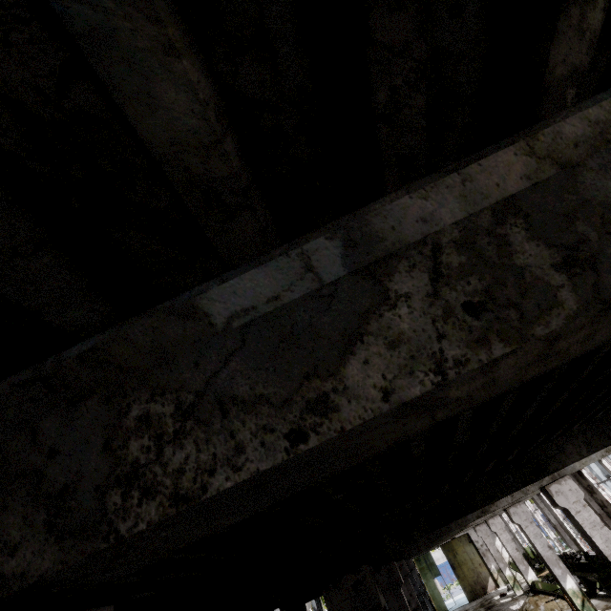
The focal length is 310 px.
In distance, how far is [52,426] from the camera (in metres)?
0.72

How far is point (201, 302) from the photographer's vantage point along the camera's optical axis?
28.6 inches

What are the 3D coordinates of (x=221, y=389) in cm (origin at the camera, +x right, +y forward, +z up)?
(-19, 69, -19)

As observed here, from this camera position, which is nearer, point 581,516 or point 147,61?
point 147,61

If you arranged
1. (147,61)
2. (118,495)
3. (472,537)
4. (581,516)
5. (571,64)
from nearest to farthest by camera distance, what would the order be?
1. (147,61)
2. (118,495)
3. (571,64)
4. (581,516)
5. (472,537)

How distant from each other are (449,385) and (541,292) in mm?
284

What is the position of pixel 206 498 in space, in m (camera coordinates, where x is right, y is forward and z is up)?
(-0.20, 0.63, -0.40)

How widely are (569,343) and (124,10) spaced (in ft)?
3.70

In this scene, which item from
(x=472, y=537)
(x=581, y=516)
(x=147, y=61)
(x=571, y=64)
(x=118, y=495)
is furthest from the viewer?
(x=472, y=537)

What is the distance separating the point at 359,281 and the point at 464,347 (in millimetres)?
268

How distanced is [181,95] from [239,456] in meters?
0.76

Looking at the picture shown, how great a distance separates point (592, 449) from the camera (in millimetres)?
5113

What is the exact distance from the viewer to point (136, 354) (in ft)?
2.39

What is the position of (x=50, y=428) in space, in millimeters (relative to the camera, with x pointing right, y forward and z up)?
(-605, 723, -290)

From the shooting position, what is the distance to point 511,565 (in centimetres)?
2089

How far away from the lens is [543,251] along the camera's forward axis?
69 centimetres

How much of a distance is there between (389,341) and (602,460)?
16.8 metres

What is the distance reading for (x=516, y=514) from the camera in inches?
539

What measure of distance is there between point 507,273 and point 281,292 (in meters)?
0.51

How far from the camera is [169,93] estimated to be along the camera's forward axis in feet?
2.02

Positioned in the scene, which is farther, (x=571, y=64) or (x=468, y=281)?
(x=571, y=64)

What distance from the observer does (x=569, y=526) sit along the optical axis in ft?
54.5

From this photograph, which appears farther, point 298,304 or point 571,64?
point 571,64
